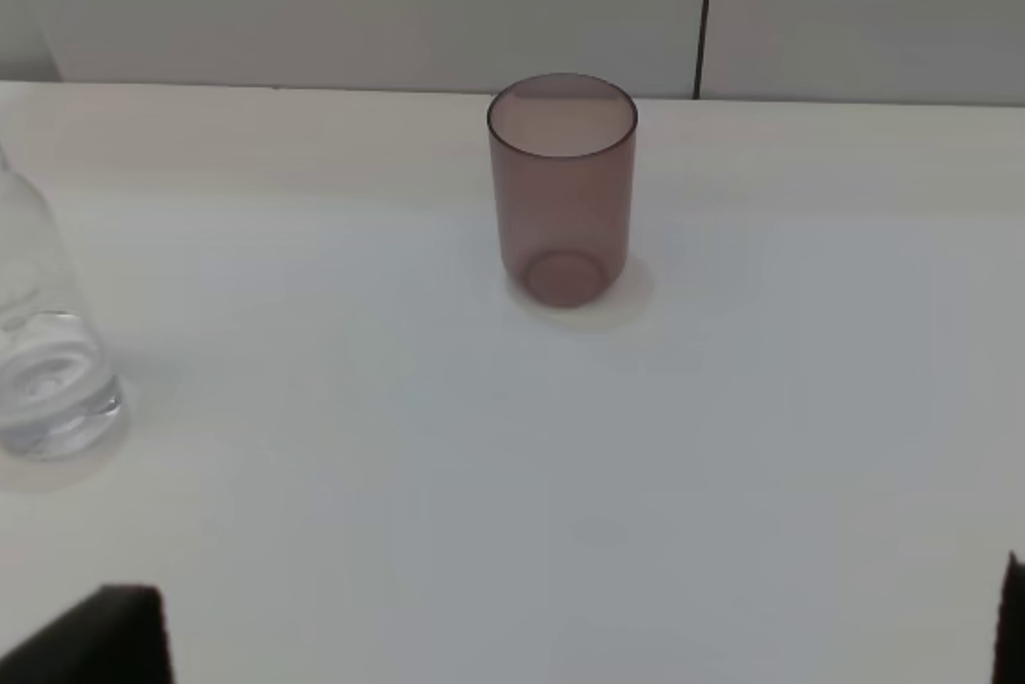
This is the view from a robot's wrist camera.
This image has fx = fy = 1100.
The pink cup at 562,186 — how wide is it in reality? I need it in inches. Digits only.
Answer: 2.5
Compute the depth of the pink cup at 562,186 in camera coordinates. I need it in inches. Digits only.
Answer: 19.7
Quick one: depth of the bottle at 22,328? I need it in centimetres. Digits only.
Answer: 45.1
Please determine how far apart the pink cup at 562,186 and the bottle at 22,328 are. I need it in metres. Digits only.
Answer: 0.233
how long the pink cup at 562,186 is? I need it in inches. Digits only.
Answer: 4.5
